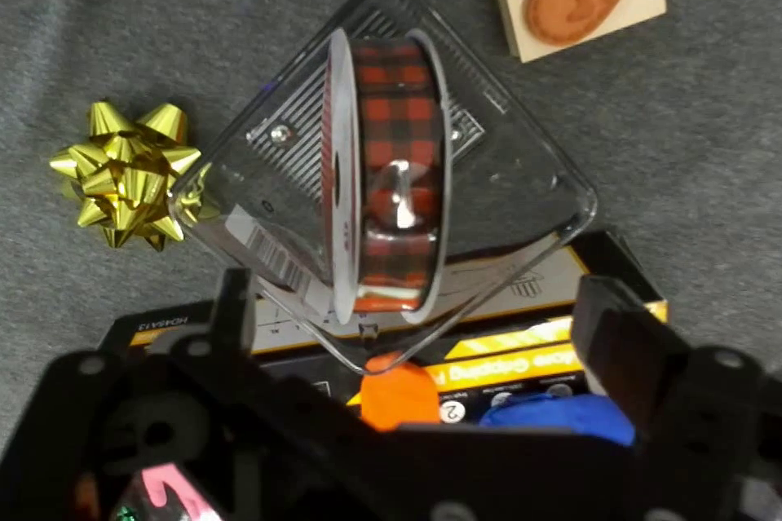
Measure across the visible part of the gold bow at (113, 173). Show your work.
Physical size ~ 5.1 cm
Opposite edges: (53, 169), (176, 178)
Apparent size = sqrt((176 - 53)**2 + (178 - 169)**2) = 123 px
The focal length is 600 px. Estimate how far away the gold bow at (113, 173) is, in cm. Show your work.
Depth = focal length * physical size / apparent size = 600 * 5.1 / 123 = 24.9 cm
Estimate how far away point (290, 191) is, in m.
0.260
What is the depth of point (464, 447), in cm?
9.2
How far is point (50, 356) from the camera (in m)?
0.320
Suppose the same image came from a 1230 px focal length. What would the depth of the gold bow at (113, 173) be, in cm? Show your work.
Depth = focal length * physical size / apparent size = 1230 * 5.1 / 123 = 51.0 cm
